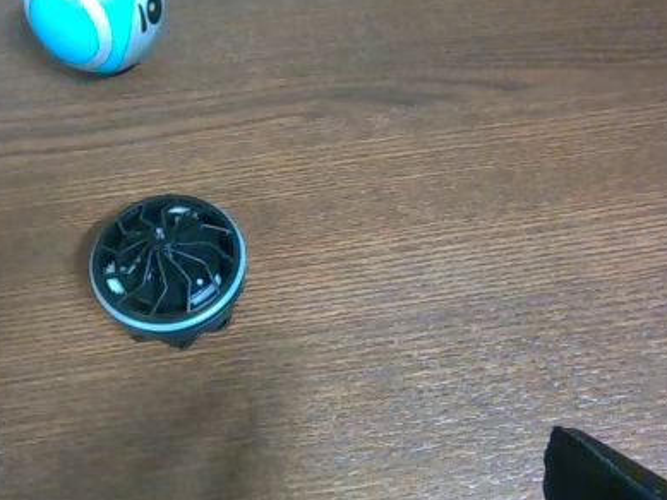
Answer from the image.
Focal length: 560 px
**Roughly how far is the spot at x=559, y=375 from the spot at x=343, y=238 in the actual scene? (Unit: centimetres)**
8.8

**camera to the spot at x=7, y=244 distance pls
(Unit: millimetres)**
201

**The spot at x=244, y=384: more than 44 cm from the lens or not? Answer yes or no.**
no

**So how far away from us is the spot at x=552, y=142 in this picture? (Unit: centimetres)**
25.7

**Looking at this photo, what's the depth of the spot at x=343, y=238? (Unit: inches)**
8.6

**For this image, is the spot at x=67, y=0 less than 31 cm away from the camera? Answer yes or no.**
yes

